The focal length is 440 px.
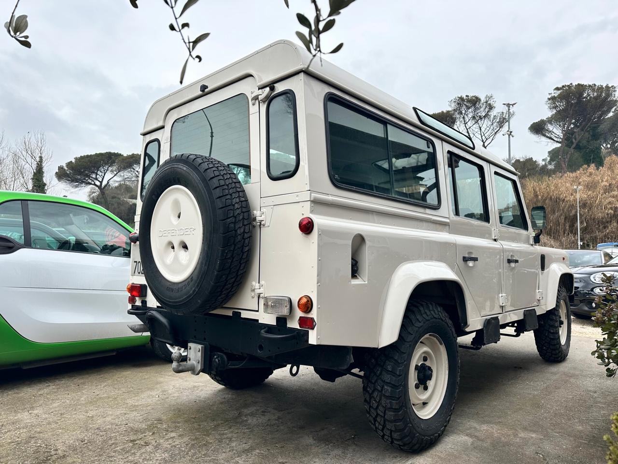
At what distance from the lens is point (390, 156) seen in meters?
3.08

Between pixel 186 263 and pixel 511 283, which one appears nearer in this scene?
pixel 186 263

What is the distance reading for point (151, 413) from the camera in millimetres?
3375

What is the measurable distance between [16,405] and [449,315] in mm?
3547

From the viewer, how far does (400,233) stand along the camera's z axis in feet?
9.32

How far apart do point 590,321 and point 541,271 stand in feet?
15.8

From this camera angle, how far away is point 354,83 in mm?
2863

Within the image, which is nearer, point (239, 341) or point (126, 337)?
point (239, 341)

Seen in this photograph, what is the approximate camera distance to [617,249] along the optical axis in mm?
14062

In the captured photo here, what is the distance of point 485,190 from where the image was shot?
4293mm

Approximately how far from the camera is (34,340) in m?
3.86

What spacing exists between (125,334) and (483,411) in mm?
3426

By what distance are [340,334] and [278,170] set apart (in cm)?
101

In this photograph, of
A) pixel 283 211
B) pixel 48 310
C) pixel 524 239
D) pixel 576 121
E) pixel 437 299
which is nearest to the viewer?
pixel 283 211

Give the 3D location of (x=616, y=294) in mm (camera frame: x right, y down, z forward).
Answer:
(2048, 416, 2928)

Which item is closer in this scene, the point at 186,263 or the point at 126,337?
the point at 186,263

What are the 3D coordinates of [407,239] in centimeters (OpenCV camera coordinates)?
(64, 5, 287)

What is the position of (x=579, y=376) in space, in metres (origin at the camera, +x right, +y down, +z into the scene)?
(2.82, 1.51, 4.59)

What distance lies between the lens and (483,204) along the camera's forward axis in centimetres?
420

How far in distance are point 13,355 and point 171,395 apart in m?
1.39

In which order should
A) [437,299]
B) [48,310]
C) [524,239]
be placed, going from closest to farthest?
1. [437,299]
2. [48,310]
3. [524,239]

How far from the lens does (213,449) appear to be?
277 centimetres

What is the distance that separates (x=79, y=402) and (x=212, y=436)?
4.54 ft
